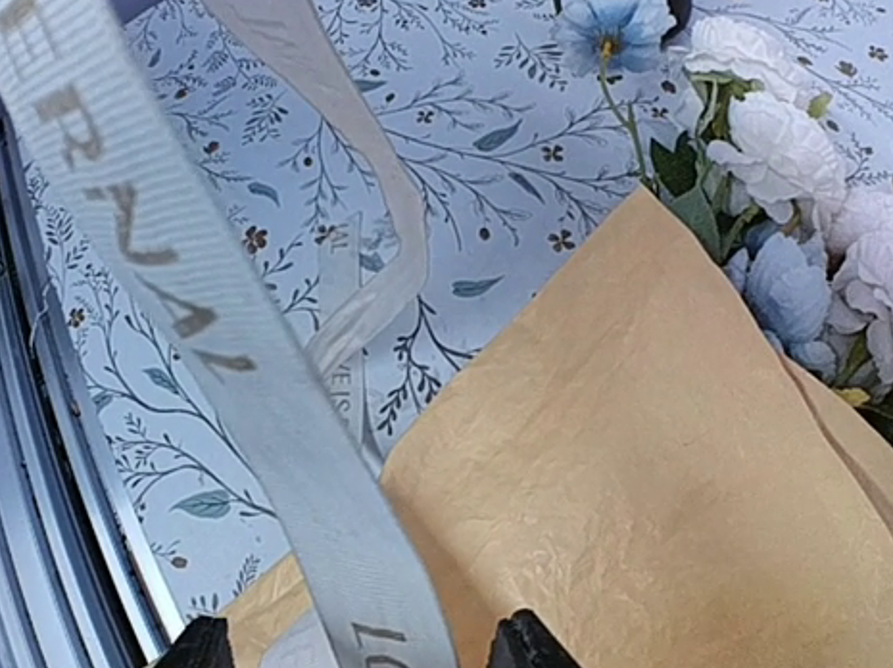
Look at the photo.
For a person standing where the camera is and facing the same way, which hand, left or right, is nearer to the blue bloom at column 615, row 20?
right
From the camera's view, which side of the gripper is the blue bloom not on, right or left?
left
